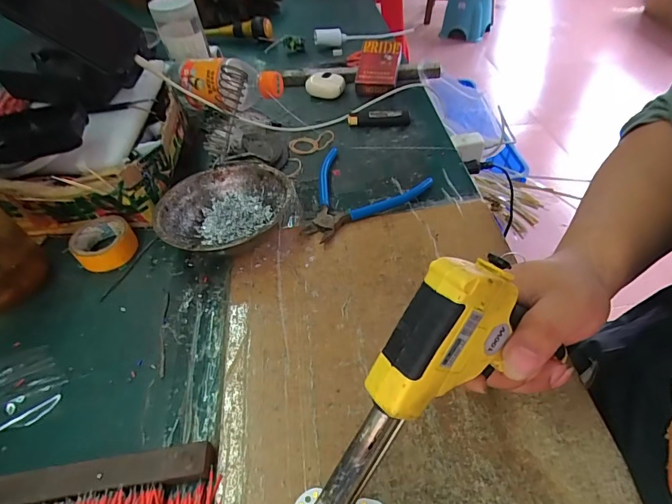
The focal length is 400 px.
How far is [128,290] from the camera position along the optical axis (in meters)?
0.383

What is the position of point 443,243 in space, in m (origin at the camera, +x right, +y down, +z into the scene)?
(0.104, -0.008, 0.385)

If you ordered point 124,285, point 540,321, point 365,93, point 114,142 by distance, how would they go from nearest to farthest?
1. point 540,321
2. point 124,285
3. point 114,142
4. point 365,93

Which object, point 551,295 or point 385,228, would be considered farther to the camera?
point 385,228

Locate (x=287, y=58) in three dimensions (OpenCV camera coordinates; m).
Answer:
(-0.083, -0.338, 0.714)

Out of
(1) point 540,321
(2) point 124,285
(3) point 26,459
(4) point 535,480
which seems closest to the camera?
(1) point 540,321

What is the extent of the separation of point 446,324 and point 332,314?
6.40 inches

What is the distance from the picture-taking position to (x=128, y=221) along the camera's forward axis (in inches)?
16.96

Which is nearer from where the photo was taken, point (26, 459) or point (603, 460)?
point (603, 460)

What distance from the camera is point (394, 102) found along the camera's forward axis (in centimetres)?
54.8

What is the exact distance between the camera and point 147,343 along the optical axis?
343mm

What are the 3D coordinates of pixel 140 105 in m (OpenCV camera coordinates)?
(-0.211, -0.159, 0.452)

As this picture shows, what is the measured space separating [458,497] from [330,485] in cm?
8.9

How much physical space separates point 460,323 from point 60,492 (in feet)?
0.871

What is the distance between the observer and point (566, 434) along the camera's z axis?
26.1 centimetres

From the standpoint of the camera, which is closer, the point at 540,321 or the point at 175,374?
the point at 540,321

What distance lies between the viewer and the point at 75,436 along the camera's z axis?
29.8 centimetres

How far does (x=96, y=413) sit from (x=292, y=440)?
0.493ft

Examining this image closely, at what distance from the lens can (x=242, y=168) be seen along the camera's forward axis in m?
0.434

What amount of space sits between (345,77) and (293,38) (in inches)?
6.26

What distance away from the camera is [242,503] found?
0.256m

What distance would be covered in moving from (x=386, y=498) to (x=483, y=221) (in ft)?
0.856

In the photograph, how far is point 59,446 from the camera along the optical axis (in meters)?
0.294
